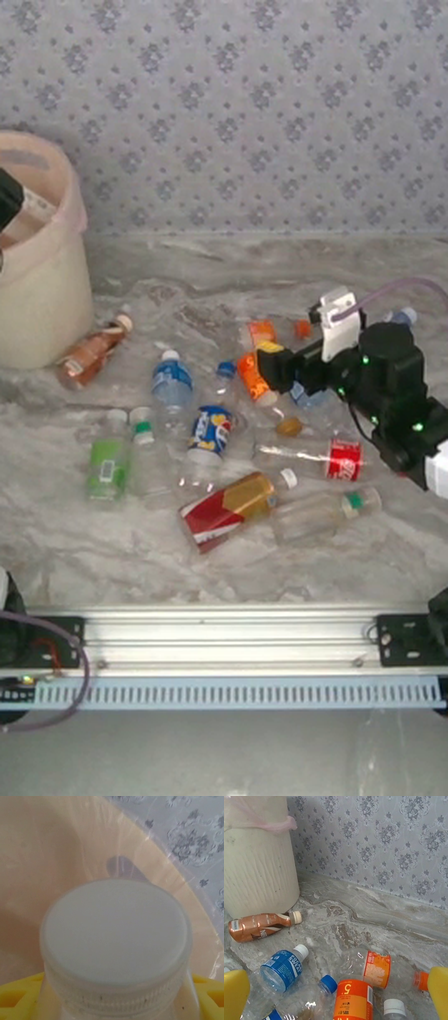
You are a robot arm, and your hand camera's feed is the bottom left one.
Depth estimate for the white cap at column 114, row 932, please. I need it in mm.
It's about 65mm away.
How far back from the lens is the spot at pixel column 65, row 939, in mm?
The camera is 63mm from the spot at pixel column 65, row 939.
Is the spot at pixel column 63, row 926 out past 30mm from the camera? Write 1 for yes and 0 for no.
1
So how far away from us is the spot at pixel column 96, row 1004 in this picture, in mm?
Around 57mm.
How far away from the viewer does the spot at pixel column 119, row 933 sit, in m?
Somewhere near 0.065m.
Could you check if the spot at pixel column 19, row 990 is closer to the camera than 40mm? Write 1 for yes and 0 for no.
0
